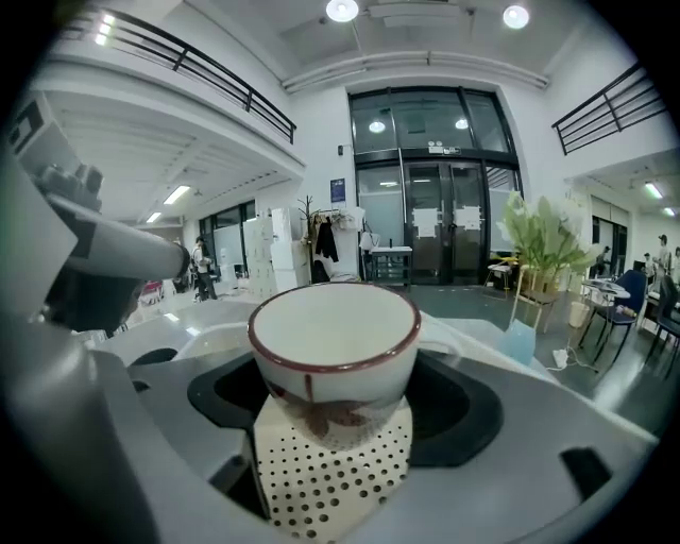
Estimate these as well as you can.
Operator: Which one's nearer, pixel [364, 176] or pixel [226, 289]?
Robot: pixel [364, 176]
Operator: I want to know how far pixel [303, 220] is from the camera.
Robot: 3.15 m
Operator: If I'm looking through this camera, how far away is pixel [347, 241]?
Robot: 3.06 m
